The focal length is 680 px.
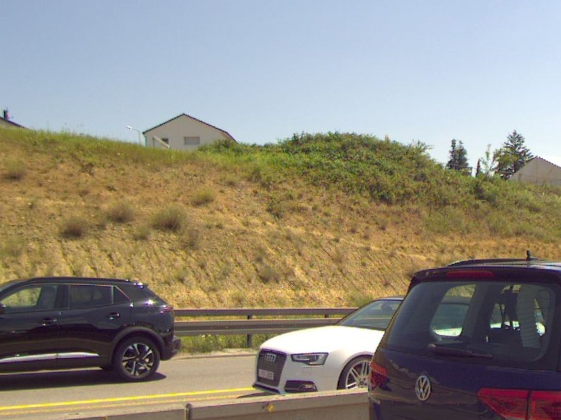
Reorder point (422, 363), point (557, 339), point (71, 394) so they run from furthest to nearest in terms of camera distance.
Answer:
point (71, 394)
point (557, 339)
point (422, 363)

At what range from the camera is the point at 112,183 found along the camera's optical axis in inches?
912

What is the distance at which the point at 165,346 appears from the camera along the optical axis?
10597 mm

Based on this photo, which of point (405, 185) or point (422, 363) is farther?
point (405, 185)

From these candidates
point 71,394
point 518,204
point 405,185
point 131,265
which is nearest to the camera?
point 71,394

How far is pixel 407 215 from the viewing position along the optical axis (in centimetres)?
2806

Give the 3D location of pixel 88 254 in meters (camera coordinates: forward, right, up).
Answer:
(19.32, -5.23, -1.23)

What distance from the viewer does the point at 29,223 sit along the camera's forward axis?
1994 cm

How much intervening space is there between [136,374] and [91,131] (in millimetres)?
18015

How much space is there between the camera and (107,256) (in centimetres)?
1957

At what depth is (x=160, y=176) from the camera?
24799 mm

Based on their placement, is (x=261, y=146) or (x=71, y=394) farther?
(x=261, y=146)

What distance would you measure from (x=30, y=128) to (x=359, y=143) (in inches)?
580

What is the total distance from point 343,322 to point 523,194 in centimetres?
3167

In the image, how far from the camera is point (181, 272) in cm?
1987

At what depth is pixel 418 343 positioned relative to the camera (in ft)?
7.81

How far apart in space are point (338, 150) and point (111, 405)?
82.6ft

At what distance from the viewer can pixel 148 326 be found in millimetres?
10553

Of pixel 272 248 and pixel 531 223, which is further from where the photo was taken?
pixel 531 223

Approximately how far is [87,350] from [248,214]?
14.3m

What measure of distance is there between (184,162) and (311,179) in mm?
5176

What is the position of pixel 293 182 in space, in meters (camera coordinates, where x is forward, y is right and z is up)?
(27.43, 0.56, 1.04)

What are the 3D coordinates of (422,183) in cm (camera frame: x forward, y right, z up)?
(3020, 640, 116)
